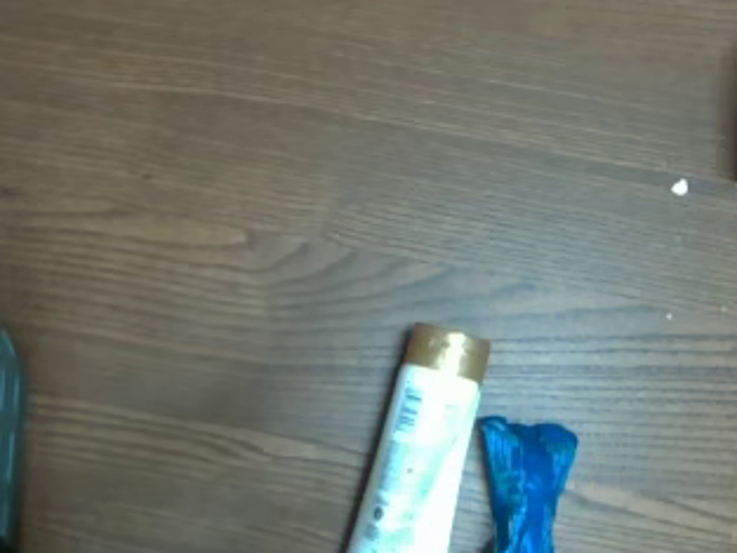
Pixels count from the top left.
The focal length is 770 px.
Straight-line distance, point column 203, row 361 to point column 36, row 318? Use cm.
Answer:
10.6 cm
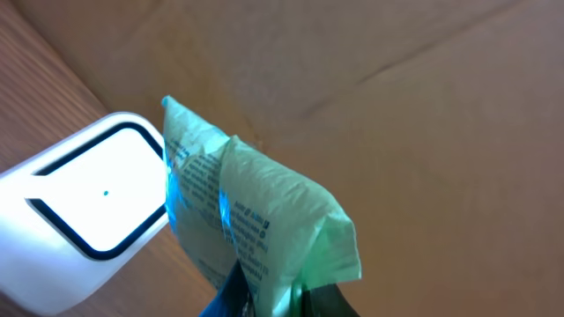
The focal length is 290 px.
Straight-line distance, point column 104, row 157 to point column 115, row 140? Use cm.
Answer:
1.5 cm
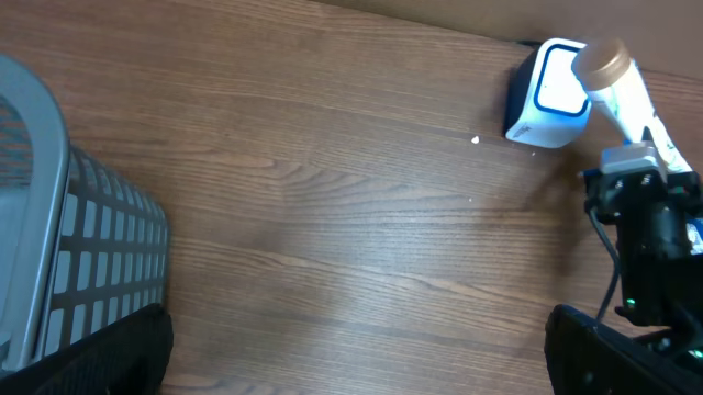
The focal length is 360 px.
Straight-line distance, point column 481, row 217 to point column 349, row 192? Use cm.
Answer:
18.8 cm
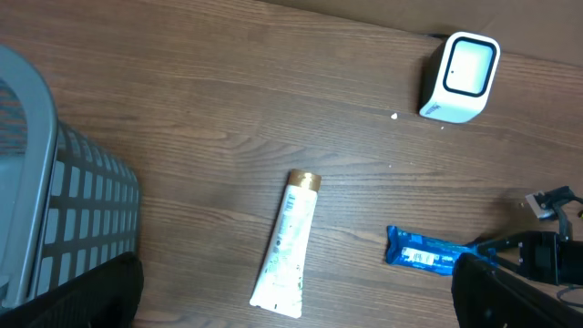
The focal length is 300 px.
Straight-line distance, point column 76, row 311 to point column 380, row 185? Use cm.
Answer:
47.0 cm
